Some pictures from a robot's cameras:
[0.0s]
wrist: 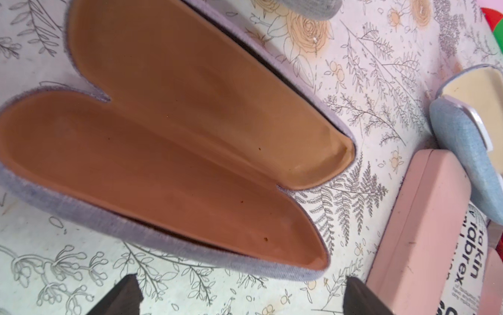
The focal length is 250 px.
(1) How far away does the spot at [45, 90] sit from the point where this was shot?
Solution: Around 0.115 metres
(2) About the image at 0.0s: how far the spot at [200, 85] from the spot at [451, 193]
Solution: Around 0.260 metres
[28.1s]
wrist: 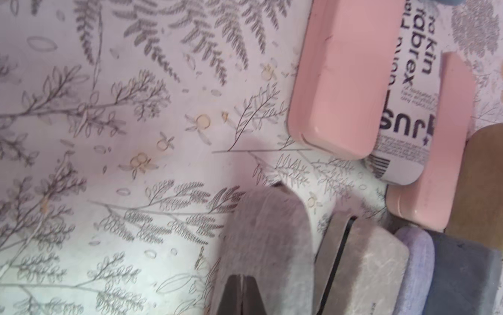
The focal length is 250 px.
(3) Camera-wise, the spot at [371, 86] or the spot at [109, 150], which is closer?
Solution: The spot at [109, 150]
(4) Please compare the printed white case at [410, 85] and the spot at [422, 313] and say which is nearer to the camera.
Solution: The printed white case at [410, 85]
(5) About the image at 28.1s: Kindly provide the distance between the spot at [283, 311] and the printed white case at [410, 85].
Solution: Around 0.184 metres
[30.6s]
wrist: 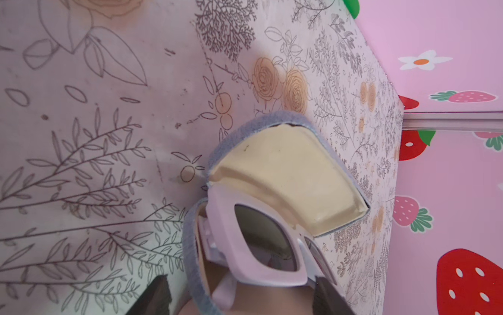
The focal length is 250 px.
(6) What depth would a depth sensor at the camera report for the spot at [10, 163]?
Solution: Around 0.075 metres
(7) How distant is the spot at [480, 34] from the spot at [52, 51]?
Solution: Around 0.397 metres
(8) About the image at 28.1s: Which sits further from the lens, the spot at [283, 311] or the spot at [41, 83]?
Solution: The spot at [283, 311]
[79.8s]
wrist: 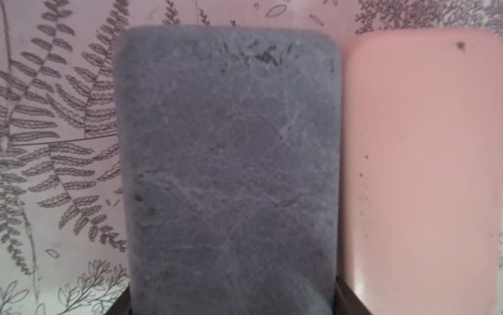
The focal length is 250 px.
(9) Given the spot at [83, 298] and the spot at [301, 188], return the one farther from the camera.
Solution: The spot at [83, 298]
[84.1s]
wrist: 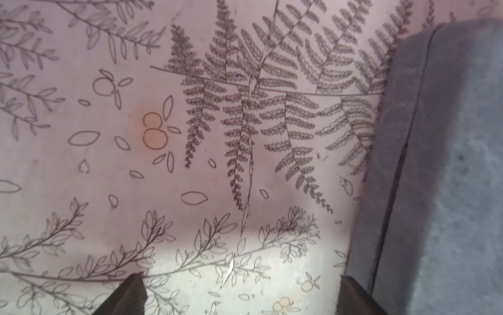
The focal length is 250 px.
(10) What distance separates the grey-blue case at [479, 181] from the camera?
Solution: Around 0.088 metres
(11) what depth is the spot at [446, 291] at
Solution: Around 0.096 metres
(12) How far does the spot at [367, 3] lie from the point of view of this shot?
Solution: Around 0.100 metres
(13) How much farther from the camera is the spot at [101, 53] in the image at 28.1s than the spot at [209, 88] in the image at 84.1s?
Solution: 0.028 metres
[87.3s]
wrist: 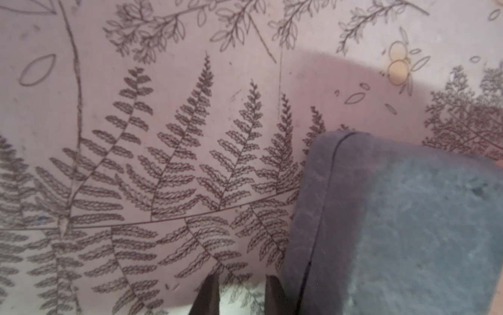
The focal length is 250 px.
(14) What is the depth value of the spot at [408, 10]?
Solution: Around 0.097 metres
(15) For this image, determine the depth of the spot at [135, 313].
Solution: Around 0.096 metres
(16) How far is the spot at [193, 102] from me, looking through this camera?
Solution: Around 0.085 metres
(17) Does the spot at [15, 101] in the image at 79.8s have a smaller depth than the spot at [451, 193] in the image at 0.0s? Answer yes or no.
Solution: Yes
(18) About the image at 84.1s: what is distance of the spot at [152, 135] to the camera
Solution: Around 0.095 metres
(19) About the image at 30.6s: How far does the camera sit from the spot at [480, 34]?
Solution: Around 0.281 metres
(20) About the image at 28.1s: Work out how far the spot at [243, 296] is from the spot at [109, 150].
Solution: Around 0.097 metres
